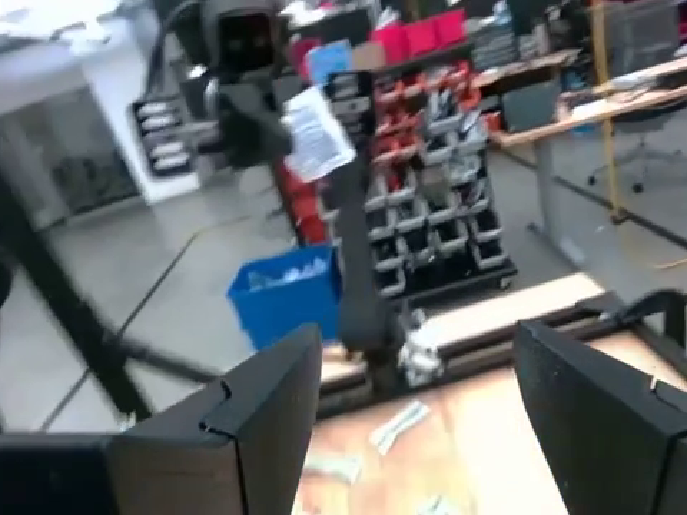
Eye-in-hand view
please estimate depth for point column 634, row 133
It's roughly 3394 millimeters from the lens.

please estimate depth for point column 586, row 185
It's roughly 3207 millimeters from the lens.

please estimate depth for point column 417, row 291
It's roughly 2367 millimeters from the lens.

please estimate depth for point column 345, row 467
It's roughly 602 millimeters from the lens.

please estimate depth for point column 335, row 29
It's roughly 3550 millimeters from the lens.

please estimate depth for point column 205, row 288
It's roughly 3549 millimeters from the lens.

